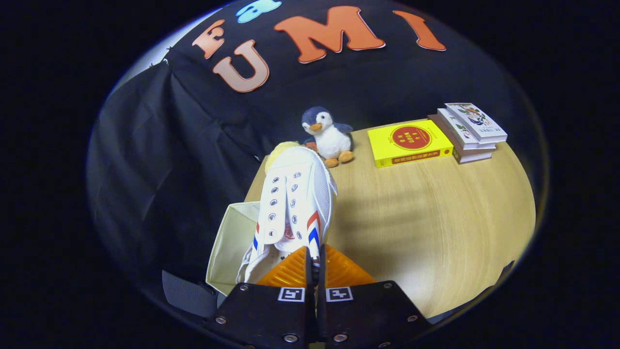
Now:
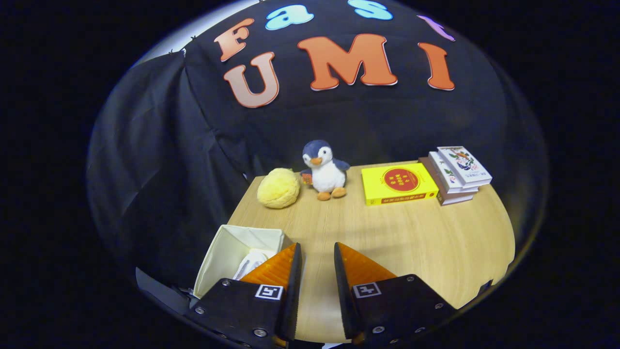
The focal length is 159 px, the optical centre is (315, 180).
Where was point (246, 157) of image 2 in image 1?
[255, 139]
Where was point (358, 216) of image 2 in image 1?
[369, 180]
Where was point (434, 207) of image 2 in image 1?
[451, 166]
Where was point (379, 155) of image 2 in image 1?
[384, 116]
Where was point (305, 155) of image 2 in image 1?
[304, 123]
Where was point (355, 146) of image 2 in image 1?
[356, 110]
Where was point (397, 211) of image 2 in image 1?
[411, 172]
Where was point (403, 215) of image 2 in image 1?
[417, 175]
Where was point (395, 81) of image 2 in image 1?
[383, 44]
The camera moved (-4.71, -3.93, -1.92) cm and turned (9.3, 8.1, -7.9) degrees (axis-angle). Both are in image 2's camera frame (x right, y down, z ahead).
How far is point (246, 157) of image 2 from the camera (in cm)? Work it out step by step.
Same point in image 1: (255, 139)
Lens distortion: too large to triangulate
Depth ~ 95.0 cm
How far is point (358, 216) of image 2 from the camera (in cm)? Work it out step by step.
Same point in image 1: (369, 180)
Lens distortion: too large to triangulate
Depth ~ 47.0 cm
